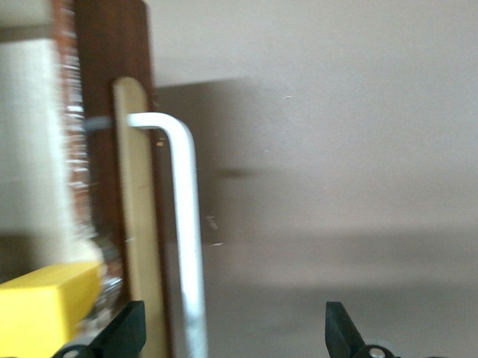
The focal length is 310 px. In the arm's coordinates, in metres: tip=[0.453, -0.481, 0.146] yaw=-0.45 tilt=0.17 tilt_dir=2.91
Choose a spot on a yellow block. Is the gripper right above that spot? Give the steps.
Yellow block: at (44, 303)
Where the gripper would land: (270, 235)
Offset right in the image ≈ -0.093 m
Offset up in the image ≈ 0.009 m, after correcting for the viewing angle (in raw pixels, the point is below the landing spot)
Image right, in the arm's axes = (cos(yaw), sin(yaw)) = (cos(-0.45), sin(-0.45)) = (0.900, -0.435)
Image up, in the arm's axes = (-sin(yaw), cos(yaw)) = (0.435, 0.900)
Move = offset right * image right + offset up * image up = -0.093 * (0.900, -0.435) + 0.009 * (0.435, 0.900) = (-0.080, 0.049) m
Target = tip + move = (0.453, -0.481) + (-0.080, 0.049) = (0.373, -0.432) m
Distance to move = sqrt((-0.080)^2 + 0.049^2) = 0.094 m
Lined up (within 0.02 m)? 0.094 >= 0.02, so no
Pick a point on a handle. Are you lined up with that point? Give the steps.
Handle: at (180, 138)
Where the gripper would land: (270, 235)
Offset right in the image ≈ -0.033 m
Offset up in the image ≈ 0.092 m
Image right, in the arm's axes = (cos(yaw), sin(yaw)) = (cos(-0.45), sin(-0.45)) = (0.900, -0.435)
Image up, in the arm's axes = (-sin(yaw), cos(yaw)) = (0.435, 0.900)
Move = offset right * image right + offset up * image up = -0.033 * (0.900, -0.435) + 0.092 * (0.435, 0.900) = (0.010, 0.097) m
Target = tip + move = (0.453, -0.481) + (0.010, 0.097) = (0.463, -0.384) m
Distance to move = sqrt(0.010^2 + 0.097^2) = 0.098 m
Lined up (within 0.02 m)? 0.098 >= 0.02, so no
